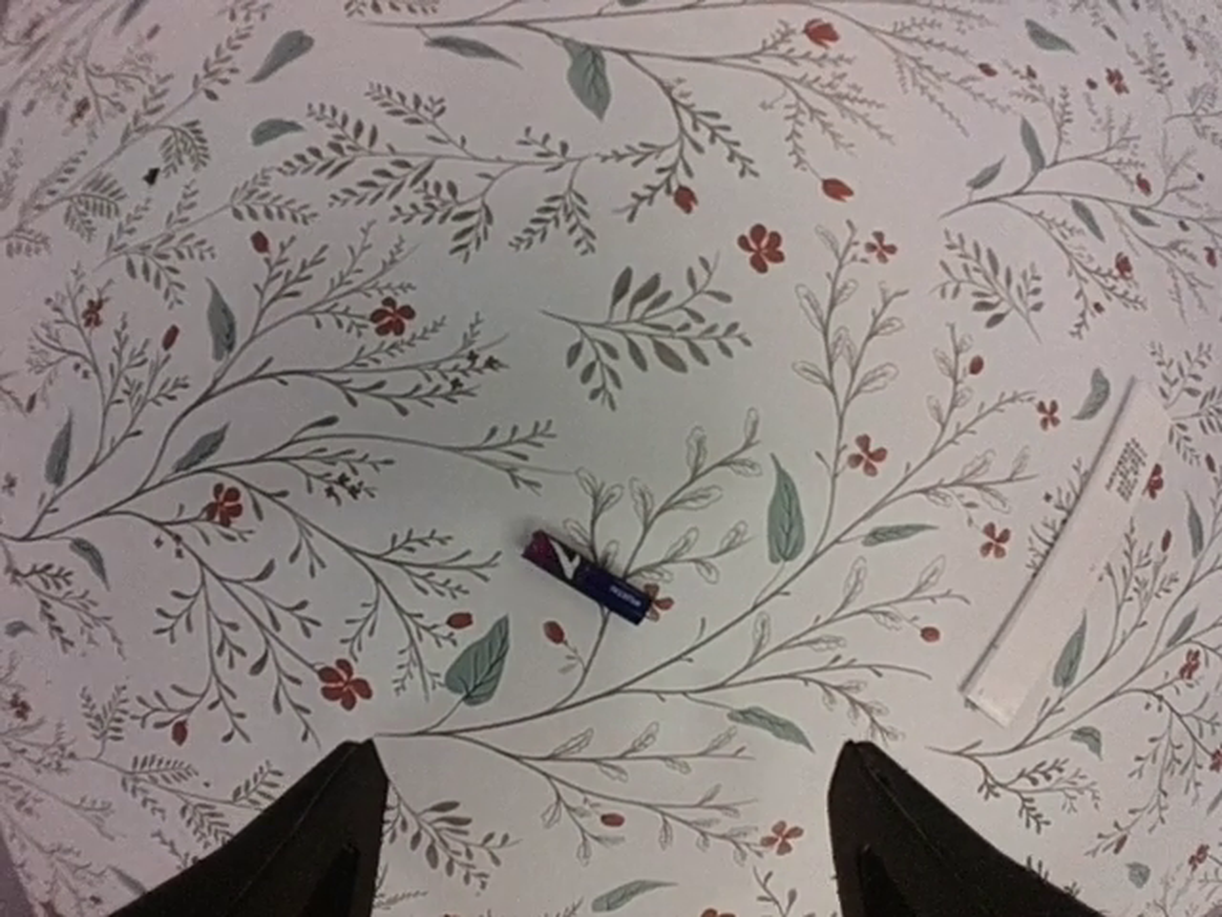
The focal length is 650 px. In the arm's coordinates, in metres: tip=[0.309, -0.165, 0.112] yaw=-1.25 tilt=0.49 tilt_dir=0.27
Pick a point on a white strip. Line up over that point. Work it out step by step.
White strip: at (1016, 663)
Spot straight below the gripper: (598, 633)
Offset right in the image ≈ 0.157 m
Offset up in the image ≈ -0.022 m
Image right, in the arm's axes = (cos(yaw), sin(yaw)) = (cos(-1.25), sin(-1.25)) = (0.315, -0.949)
Image up, in the arm's axes = (-sin(yaw), cos(yaw)) = (0.949, 0.315)
Move = offset right · image right + offset up · image up = 0.157 · (0.315, -0.949) + (-0.022) · (0.949, 0.315) = (0.029, -0.156) m
Target = tip + move = (0.309, -0.165) + (0.029, -0.156) = (0.338, -0.321) m
Length of the move = √(0.029² + (-0.156)²) = 0.159 m
Lined up before moving (within 0.02 m)? 0.159 ≥ 0.02, so no
